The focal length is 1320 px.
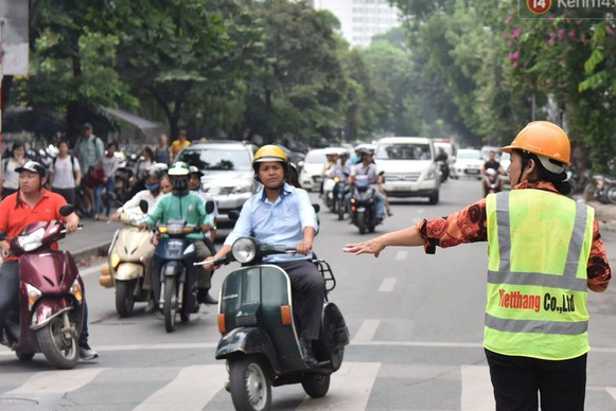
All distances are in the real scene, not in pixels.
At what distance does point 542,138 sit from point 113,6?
19.4 meters

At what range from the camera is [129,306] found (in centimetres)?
1304

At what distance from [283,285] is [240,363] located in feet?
1.92

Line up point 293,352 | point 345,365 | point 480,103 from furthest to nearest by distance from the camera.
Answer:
point 480,103 > point 345,365 > point 293,352

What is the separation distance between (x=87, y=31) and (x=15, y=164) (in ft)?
20.1

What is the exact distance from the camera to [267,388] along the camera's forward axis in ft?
25.7

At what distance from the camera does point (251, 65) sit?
43744 millimetres

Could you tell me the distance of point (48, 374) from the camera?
31.8 ft

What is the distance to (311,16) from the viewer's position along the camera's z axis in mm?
59687

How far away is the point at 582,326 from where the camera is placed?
4947 mm

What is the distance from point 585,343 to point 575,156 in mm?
38979

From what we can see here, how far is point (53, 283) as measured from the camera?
9852 millimetres

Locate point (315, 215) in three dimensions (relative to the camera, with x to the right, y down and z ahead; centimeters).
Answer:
(5, 6, 852)

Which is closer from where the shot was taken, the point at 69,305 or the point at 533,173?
the point at 533,173

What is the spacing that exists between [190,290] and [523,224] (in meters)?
7.41

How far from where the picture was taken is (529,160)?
4.95 metres

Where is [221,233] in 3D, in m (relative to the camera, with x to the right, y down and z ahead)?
(-1.54, 0.50, 23.42)

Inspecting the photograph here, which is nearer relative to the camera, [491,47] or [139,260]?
[139,260]

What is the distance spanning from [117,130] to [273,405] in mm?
24367

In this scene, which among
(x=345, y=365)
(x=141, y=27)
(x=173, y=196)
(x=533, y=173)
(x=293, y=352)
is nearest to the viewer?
(x=533, y=173)

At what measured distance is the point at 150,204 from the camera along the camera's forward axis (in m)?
13.7

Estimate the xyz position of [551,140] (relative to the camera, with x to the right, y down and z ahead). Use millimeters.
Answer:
(901, -241, 4895)

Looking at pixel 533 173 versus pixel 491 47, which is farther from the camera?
pixel 491 47
